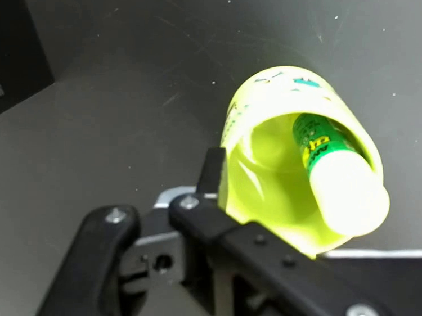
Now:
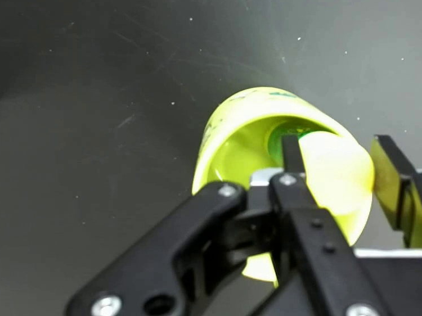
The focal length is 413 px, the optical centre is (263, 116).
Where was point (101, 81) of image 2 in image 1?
[146, 63]
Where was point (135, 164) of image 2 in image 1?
[180, 139]
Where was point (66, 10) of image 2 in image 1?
out of view
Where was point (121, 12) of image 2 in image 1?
out of view
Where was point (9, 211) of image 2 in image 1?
[72, 179]
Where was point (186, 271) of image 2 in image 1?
on the gripper
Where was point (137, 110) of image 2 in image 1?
[180, 90]
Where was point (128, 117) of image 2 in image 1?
[172, 96]
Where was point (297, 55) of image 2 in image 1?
[334, 35]
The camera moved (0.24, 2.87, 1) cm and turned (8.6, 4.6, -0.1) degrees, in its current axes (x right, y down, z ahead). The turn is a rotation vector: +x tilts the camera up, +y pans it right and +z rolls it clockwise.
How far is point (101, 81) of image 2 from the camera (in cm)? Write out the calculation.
Match in image 1: (146, 63)
Lens distortion: small
With the camera's turn undone = (146, 63) rotated by (-8.6, -4.6, 0.1) degrees = (110, 125)
Shift in y = 125 − 81 = 44 px
Pixels from centre = 125 − 116 = 9 px
Depth = (focal length × move down − pixels from centre × move ahead) / shift = (413 × 2.87 − 9 × 1) / 44 = (1185.31 − 9) / 44 = 1176.31 / 44 = 26.7 cm
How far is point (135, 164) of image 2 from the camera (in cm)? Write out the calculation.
Match in image 1: (180, 139)
Lens distortion: small
With the camera's turn undone = (180, 139) rotated by (-8.6, -4.6, 0.1) degrees = (143, 203)
Shift in y = 203 − 164 = 39 px
Pixels from centre = 203 − 116 = 87 px
Depth = (focal length × move down − pixels from centre × move ahead) / shift = (413 × 2.87 − 87 × 1) / 39 = (1185.31 − 87) / 39 = 1098.31 / 39 = 28.2 cm
